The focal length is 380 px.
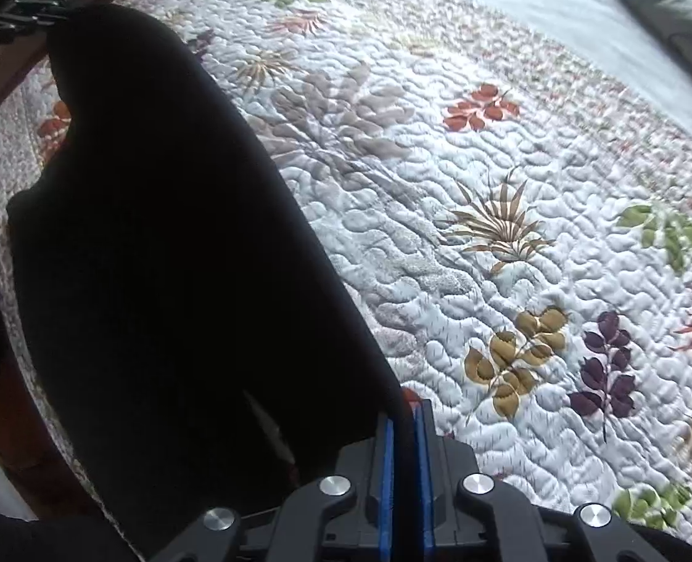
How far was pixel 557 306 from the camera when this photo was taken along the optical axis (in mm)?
266

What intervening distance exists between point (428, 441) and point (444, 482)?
15 millimetres

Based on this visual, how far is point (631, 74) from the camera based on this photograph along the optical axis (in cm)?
37.2

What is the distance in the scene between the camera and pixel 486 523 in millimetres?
62

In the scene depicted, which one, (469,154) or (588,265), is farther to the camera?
(469,154)

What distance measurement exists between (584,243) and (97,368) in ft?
1.476

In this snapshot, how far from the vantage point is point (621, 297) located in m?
0.260

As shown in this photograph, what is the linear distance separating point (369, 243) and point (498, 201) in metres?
0.120

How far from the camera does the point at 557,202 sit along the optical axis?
11.83 inches

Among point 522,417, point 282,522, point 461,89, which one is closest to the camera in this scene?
point 282,522

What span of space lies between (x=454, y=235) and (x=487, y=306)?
6.4cm

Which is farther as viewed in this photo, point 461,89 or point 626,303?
point 461,89

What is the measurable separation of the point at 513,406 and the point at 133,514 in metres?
0.327

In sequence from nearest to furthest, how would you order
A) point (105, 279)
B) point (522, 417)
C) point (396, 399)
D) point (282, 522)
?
point (282, 522) < point (396, 399) < point (522, 417) < point (105, 279)

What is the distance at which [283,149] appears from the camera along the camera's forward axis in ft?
1.142

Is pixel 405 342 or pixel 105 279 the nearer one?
pixel 405 342

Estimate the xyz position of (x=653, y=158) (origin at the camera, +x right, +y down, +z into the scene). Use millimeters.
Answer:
(341, -153, 311)

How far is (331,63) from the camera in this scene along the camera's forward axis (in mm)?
389

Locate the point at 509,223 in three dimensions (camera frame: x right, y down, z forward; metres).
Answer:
(0.135, -0.050, 0.296)

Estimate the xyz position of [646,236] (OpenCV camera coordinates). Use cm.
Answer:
(28.2, -5.0, 27.7)

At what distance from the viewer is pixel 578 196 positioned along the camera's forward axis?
0.301 m

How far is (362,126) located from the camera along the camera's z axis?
0.347 meters

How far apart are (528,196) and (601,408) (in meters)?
0.194
